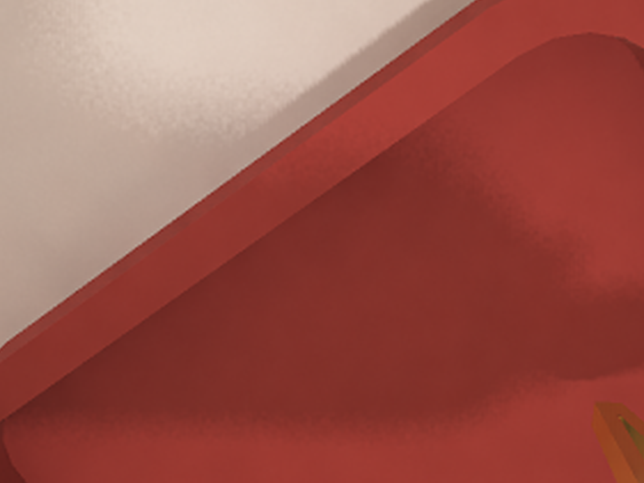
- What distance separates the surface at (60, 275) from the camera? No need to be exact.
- 5 in
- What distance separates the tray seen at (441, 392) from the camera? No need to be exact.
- 5 in
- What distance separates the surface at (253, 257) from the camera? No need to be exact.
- 5 in
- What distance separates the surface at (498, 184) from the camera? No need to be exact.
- 4 in
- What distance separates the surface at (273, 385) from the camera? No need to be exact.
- 5 in
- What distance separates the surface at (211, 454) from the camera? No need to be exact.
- 5 in
